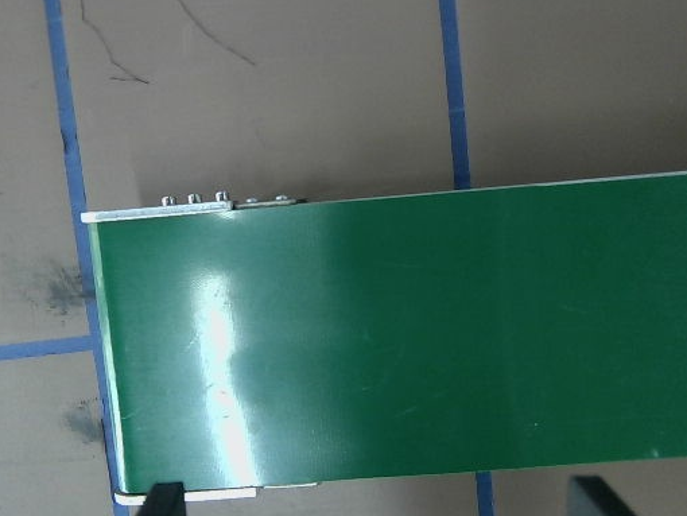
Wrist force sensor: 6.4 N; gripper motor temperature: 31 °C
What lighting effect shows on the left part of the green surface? A bright streak of glare
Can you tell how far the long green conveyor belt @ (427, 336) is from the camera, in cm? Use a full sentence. In this image, the depth of the long green conveyor belt @ (427, 336) is roughly 33 cm.
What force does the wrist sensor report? 6.4 N
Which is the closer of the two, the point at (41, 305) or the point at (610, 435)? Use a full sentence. The nearer to the camera, of the point at (41, 305) and the point at (610, 435), is the point at (610, 435).
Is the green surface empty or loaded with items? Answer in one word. Empty
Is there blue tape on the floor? Yes, several strips
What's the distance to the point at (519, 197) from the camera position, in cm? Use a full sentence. The camera's distance to the point at (519, 197) comes out to 32 cm.
